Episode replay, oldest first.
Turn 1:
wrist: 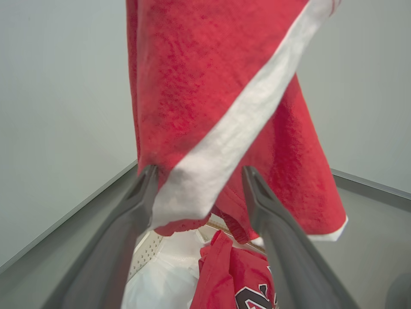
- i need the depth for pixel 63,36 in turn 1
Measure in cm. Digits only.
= 40.9
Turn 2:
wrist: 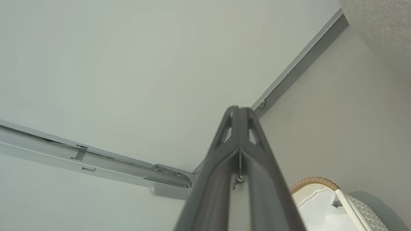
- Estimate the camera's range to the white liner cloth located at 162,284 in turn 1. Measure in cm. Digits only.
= 42.8
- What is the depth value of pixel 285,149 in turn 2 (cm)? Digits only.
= 68.4
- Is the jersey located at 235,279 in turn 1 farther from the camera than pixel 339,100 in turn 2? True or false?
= false
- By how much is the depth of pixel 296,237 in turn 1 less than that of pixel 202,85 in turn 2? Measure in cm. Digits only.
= 63.7
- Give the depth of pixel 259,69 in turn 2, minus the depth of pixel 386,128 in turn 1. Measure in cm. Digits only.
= 18.2
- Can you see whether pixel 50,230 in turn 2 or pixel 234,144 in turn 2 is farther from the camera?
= pixel 50,230 in turn 2
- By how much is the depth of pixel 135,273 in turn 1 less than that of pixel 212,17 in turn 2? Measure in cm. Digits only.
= 15.0
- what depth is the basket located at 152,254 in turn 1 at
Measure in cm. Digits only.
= 45.8
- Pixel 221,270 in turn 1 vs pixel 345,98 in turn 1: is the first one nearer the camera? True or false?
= true
